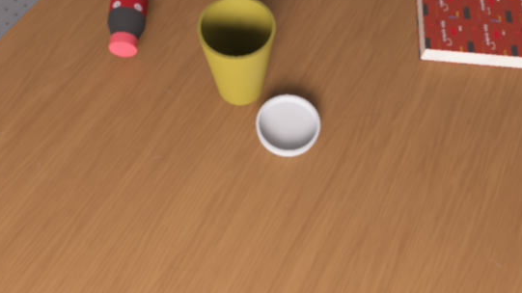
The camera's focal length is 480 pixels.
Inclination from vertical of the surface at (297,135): 90°
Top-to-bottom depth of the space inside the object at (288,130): 0.009 m
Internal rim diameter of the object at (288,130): 0.064 m
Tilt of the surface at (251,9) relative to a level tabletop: 84°
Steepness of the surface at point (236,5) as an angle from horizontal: 84°
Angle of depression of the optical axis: 68°
